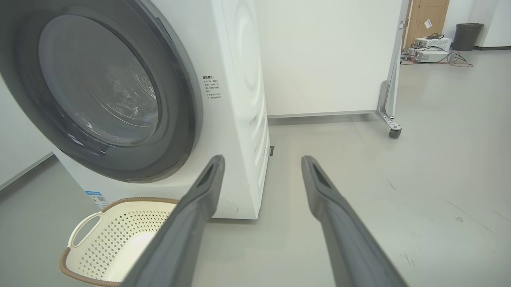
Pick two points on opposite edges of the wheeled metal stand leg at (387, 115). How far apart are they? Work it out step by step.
Real size ~ 25.7 cm
Edge pixels: (380, 88), (393, 138)
Apparent size = sqrt((393 - 380)**2 + (138 - 88)**2) = 52 px
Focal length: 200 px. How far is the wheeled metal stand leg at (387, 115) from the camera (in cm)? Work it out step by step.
Distance = focal length * real size / apparent size = 200 * 25.7 / 52 = 98.8 cm
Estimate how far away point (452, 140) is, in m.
0.85
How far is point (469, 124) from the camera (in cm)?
93.6
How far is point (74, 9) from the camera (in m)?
0.32
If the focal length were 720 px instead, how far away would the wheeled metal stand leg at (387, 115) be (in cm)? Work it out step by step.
Distance = focal length * real size / apparent size = 720 * 25.7 / 52 = 355.8 cm
